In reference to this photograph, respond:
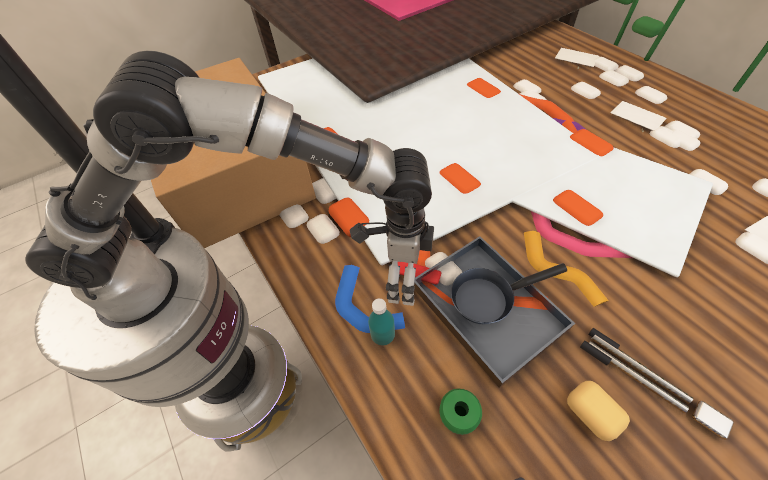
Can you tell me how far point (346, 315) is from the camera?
35.77 inches

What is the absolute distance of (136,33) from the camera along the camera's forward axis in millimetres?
2253

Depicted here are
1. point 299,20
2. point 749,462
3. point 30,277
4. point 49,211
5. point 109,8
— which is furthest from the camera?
point 109,8

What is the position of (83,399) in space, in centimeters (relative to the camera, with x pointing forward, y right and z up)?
(157.7, -124.3, -66.0)

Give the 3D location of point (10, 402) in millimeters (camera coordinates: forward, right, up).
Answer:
(1585, -1553, -675)

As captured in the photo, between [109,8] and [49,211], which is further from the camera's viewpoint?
[109,8]

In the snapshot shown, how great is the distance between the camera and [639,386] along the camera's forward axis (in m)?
0.785

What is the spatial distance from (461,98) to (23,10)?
7.447 ft

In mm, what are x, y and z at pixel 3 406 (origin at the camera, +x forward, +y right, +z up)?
(1576, -1573, -688)

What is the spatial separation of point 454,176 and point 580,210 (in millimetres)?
353

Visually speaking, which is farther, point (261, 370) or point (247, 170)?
point (261, 370)

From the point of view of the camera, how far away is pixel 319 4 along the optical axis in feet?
5.969

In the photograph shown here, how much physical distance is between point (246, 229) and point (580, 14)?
90.61 inches

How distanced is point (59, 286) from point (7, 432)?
1.275 meters

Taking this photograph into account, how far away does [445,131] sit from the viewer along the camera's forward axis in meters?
1.268

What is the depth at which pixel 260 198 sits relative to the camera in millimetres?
1031

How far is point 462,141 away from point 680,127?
27.87 inches

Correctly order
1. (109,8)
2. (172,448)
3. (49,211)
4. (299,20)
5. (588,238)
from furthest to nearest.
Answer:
(109,8) → (299,20) → (172,448) → (588,238) → (49,211)

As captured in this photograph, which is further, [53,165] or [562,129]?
[53,165]

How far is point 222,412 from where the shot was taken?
1.141 metres

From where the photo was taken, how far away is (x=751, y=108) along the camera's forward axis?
1.295 metres

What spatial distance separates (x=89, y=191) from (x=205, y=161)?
440 millimetres

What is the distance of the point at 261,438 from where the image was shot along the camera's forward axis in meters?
1.322
